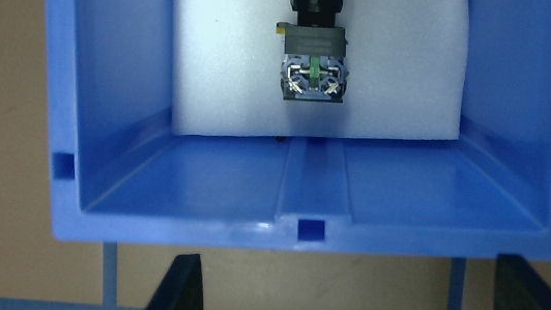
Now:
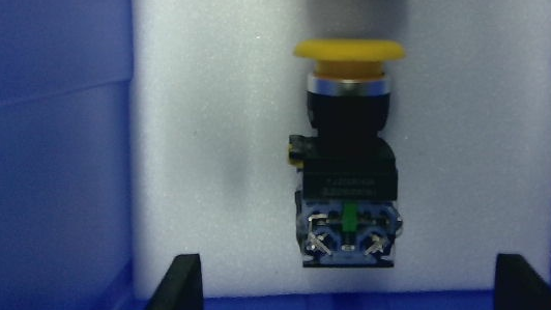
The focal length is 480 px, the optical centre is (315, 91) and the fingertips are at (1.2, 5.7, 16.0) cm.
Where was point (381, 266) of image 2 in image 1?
[334, 102]
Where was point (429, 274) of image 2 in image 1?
[373, 125]
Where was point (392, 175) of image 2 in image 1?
[342, 40]
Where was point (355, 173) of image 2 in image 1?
[318, 37]
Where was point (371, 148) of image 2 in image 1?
[330, 23]
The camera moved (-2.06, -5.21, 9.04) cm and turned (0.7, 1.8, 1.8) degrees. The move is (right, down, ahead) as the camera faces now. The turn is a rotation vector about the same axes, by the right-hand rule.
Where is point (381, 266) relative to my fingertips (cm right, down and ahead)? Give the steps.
Same point in image 1: (334, 102)
Lens distortion: small
With the camera's turn undone = (334, 102) rotated by (-0.7, -1.8, -1.8) degrees = (319, 107)
Parallax in y = 107 − 266 = -159 px
Pixels from centre = 107 − 91 = 16 px
Depth = (focal length × move down − pixels from centre × move ahead) ÷ parallax = (480 × (-5.21) − 16 × 9.04) ÷ (-159) = (-2500.8 − 144.64) ÷ (-159) = -2645.44 ÷ (-159) = 16.6 cm
Right of the camera = (x − centre x) × depth ÷ focal length = (381 − 315) × 16.6 ÷ 480 = 2.3 cm
Down from the camera = (y − centre y) × depth ÷ focal length = (266 − 91) × 16.6 ÷ 480 = 6.1 cm
From the fingertips = (right, down, depth) − fingertips = (2.3, 6.1, 16.6) − (1.2, 5.7, 16.0) = (1.1, 0.4, 0.6) cm
Between the fingers? maybe
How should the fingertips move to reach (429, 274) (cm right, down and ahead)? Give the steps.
Same point in image 1: (373, 125)
Lens distortion: small
With the camera's turn undone = (373, 125) rotated by (-0.7, -1.8, -1.8) degrees = (359, 129)
Parallax in y = 129 − 274 = -145 px
Pixels from centre = 129 − 91 = 38 px
Depth = (focal length × move down − pixels from centre × move ahead) ÷ parallax = (480 × (-5.21) − 38 × 9.04) ÷ (-145) = (-2500.8 − 343.52) ÷ (-145) = -2844.32 ÷ (-145) = 19.6 cm
Right of the camera = (x − centre x) × depth ÷ focal length = (429 − 315) × 19.6 ÷ 480 = 4.7 cm
Down from the camera = (y − centre y) × depth ÷ focal length = (274 − 91) × 19.6 ÷ 480 = 7.5 cm
From the fingertips = (right, down, depth) − fingertips = (4.7, 7.5, 19.6) − (1.2, 5.7, 16.0) = (3.5, 1.8, 3.6) cm
Between the fingers? no
